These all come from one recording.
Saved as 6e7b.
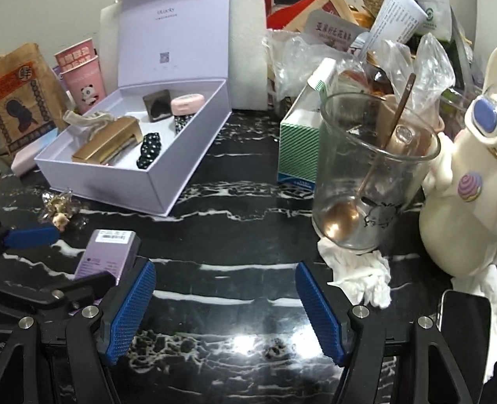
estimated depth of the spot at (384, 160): 0.11 metres
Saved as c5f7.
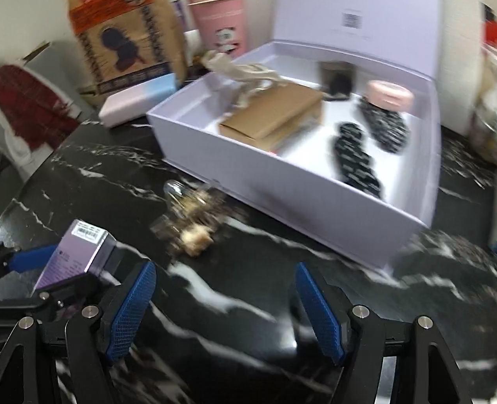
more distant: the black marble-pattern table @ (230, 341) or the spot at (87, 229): the spot at (87, 229)
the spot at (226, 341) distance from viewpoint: 0.13 metres
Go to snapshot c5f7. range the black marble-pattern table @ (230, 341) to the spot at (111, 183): 0.20 metres
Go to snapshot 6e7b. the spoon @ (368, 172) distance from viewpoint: 0.12 metres
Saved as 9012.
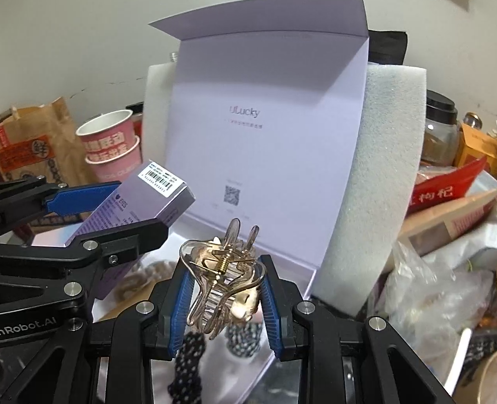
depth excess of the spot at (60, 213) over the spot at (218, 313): 0.02 metres
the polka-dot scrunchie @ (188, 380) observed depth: 0.17 metres
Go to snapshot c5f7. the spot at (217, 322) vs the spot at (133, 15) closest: the spot at (217, 322)
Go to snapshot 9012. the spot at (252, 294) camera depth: 0.10 metres
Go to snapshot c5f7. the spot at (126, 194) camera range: 0.21 metres
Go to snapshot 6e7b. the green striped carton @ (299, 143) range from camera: 0.21 metres
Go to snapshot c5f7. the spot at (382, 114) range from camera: 0.20 metres
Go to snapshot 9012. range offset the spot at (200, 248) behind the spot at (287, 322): 0.05 metres
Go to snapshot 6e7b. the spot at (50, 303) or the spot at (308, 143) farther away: the spot at (308, 143)
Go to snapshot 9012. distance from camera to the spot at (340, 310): 0.24 metres
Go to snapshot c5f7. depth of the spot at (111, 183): 0.22 metres
